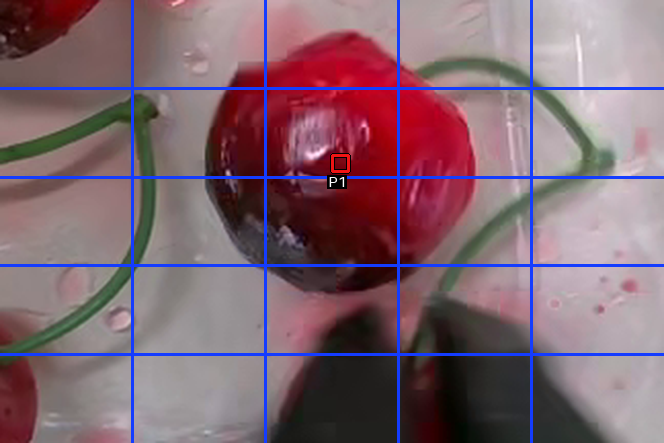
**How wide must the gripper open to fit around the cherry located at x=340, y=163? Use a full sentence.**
The breadth of the cherry located at x=340, y=163 is about 3.0 cm.

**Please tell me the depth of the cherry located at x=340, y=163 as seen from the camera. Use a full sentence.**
The distance between the lens and the cherry located at x=340, y=163 is 8.7 cm.

